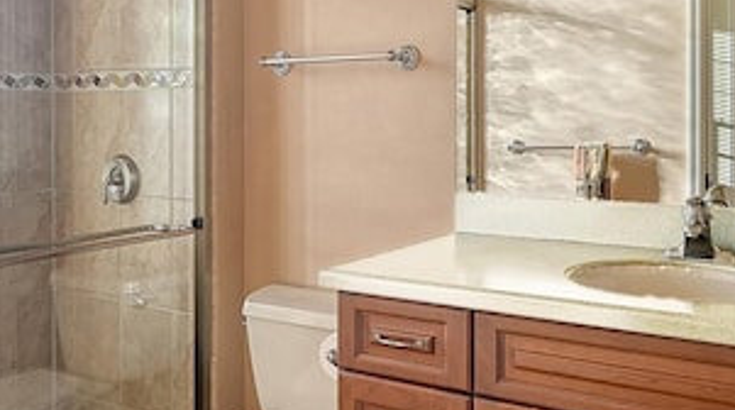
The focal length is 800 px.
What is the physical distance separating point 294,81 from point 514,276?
3.69 ft

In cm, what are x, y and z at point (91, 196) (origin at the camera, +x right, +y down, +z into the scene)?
(-77, -3, 238)

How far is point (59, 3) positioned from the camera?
2.30m

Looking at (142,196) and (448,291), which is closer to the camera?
(448,291)

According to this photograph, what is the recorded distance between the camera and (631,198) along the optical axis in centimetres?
182

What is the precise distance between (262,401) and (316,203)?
0.56 metres

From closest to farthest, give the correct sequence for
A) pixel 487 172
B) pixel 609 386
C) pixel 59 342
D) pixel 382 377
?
1. pixel 609 386
2. pixel 382 377
3. pixel 487 172
4. pixel 59 342

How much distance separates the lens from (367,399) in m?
1.62

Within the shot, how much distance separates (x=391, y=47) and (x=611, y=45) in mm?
634

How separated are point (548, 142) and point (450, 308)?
2.11 ft

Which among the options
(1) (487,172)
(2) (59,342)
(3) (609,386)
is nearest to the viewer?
(3) (609,386)

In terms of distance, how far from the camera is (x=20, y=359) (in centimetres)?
238

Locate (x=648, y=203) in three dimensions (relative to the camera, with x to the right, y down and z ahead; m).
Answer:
(0.66, 0.00, 1.80)

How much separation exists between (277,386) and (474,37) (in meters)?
1.08

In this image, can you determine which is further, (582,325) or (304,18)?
(304,18)

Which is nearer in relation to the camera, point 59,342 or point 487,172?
point 487,172

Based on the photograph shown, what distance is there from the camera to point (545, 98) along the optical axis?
194 centimetres

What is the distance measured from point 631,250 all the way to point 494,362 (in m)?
0.55

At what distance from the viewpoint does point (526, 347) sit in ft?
4.61

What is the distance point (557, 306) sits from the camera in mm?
1349

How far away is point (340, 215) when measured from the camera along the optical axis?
235 cm

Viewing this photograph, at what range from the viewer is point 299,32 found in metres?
2.39

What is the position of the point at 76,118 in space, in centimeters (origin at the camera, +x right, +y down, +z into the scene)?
(-80, -25, 233)
